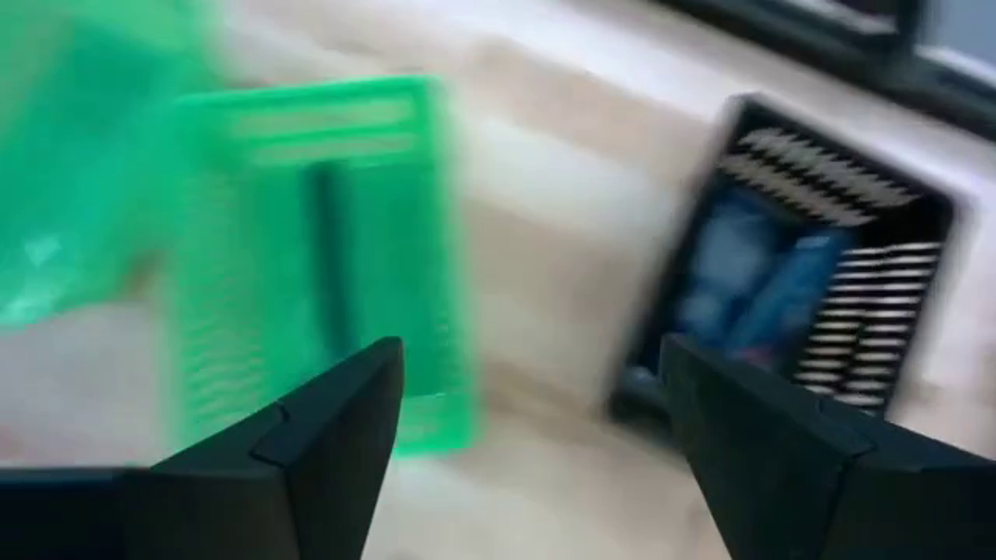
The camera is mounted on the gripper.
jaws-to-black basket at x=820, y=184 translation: 5.6 in to the right / 0.5 in up / 5.5 in forward
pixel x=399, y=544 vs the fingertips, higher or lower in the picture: lower
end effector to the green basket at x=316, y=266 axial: 5.6 in
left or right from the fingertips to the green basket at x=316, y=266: left
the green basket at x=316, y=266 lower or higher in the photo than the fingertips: higher
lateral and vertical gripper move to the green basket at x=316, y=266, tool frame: 3.9 in to the left / 1.1 in down
